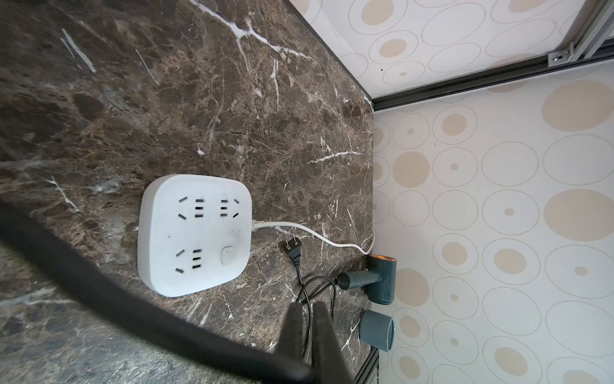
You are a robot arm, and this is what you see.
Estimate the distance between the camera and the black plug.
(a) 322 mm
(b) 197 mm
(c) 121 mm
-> a
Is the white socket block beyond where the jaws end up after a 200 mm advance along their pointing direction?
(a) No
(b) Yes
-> a
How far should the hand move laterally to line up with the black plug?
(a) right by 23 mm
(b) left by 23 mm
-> b
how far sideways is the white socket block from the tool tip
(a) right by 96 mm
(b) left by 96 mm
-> b
